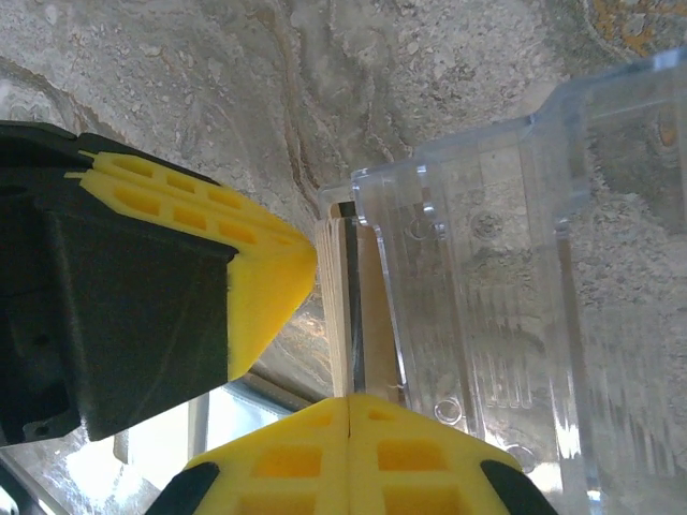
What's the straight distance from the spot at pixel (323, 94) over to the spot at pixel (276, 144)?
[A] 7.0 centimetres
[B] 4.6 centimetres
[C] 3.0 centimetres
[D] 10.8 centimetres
[C] 3.0 centimetres
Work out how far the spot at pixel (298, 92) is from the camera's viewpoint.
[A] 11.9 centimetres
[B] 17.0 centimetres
[B] 17.0 centimetres
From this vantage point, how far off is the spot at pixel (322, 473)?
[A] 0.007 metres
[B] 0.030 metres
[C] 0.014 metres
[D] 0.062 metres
[D] 0.062 metres
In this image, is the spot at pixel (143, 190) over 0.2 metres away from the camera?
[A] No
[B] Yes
[A] No
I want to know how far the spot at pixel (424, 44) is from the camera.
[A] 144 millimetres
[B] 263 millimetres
[A] 144 millimetres
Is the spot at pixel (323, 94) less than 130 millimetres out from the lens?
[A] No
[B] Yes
[A] No
